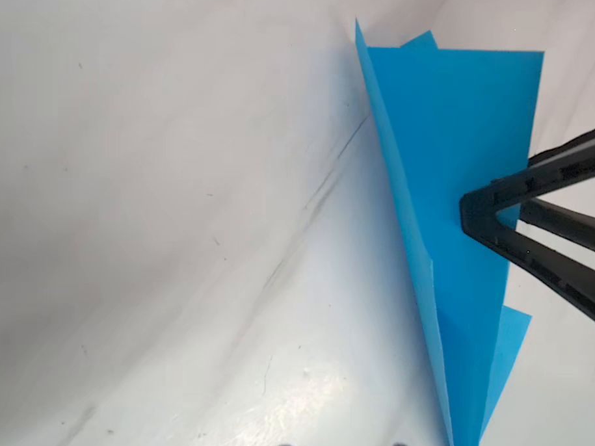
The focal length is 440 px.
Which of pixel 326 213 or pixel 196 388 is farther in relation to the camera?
pixel 326 213

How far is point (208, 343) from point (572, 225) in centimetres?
15.3

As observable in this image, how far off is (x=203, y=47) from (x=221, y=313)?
0.290 ft

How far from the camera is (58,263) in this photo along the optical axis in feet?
0.445

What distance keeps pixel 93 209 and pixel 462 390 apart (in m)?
0.172

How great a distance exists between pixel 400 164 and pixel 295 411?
102 millimetres

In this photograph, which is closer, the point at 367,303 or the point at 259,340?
the point at 259,340

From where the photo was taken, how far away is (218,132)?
0.161 meters

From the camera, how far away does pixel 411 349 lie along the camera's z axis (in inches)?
8.08

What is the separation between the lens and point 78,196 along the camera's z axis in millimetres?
138

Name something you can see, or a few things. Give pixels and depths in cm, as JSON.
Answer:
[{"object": "plane", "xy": [462, 149], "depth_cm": 17.5}]

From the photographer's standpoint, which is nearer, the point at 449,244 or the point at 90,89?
the point at 90,89

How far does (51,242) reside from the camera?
13.5 centimetres

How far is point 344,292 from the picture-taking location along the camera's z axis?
0.186 m

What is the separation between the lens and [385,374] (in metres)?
0.197

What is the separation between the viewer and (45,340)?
0.438ft

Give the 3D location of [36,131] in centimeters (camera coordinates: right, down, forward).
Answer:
(-7.3, -2.4, 13.4)

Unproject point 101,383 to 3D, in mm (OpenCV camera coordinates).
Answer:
(-59, 46, 140)
